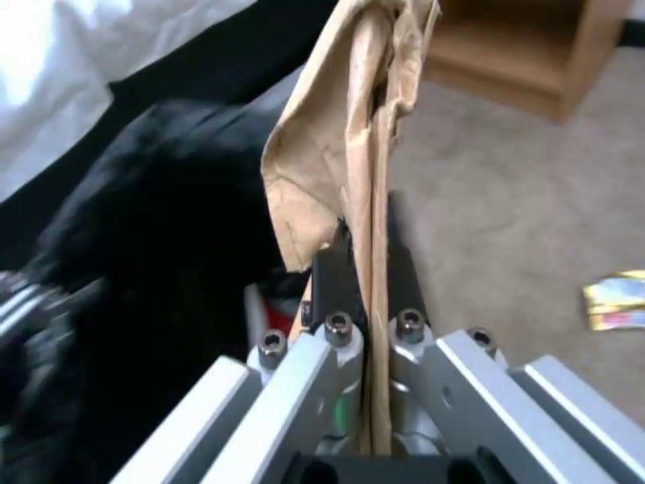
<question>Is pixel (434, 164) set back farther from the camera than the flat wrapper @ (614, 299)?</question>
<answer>Yes.</answer>
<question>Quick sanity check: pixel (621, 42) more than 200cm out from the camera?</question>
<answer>No.</answer>
